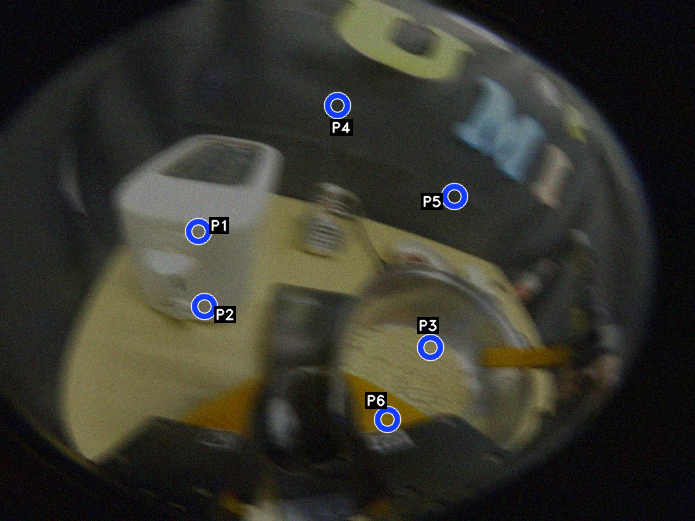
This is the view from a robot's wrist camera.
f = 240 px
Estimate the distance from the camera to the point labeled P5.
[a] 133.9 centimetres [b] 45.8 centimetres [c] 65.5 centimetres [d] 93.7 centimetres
[c] 65.5 centimetres
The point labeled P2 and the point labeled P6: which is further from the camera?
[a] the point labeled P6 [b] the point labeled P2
[b] the point labeled P2
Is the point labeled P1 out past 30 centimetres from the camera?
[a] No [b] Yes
[a] No
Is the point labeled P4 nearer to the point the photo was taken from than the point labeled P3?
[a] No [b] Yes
[a] No
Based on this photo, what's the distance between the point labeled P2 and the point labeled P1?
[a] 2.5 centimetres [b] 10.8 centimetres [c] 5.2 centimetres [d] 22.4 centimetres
[b] 10.8 centimetres
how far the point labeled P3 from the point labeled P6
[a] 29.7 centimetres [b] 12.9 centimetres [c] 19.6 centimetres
[c] 19.6 centimetres
